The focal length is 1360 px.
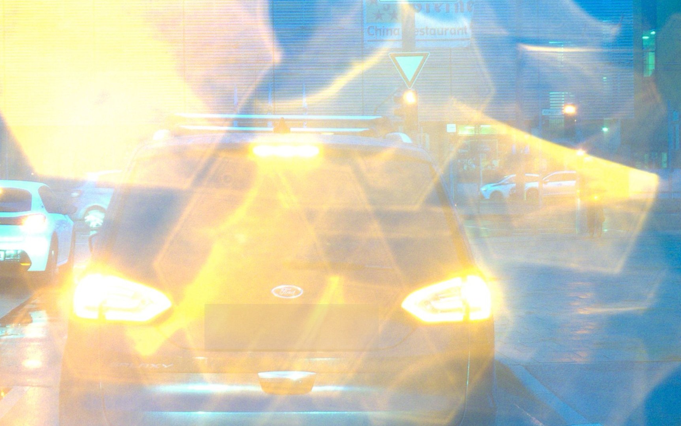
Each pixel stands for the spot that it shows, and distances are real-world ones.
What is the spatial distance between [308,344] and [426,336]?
0.46 metres

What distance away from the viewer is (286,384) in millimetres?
5051

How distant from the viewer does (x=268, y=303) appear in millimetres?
5125

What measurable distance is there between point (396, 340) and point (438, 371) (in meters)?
0.19

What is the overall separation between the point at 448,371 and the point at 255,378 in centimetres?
72

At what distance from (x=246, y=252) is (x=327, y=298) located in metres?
0.35

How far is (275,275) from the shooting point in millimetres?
5100

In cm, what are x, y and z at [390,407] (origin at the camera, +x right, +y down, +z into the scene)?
(19, 73, 514)

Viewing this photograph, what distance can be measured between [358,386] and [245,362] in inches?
17.2

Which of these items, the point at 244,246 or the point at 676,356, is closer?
the point at 244,246

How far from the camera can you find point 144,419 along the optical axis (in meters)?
5.03

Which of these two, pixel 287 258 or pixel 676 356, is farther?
pixel 676 356

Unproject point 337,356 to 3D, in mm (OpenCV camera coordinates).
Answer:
(-11, 535, 5105)

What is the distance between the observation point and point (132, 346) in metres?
5.04

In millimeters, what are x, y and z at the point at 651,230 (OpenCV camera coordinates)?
(6180, 343, 27091)

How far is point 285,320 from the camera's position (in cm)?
510

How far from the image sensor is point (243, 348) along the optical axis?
5.04 m

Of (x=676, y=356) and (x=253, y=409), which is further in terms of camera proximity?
(x=676, y=356)

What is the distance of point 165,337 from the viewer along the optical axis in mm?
5093

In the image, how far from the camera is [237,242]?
509 centimetres

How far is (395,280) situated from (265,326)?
20.7 inches
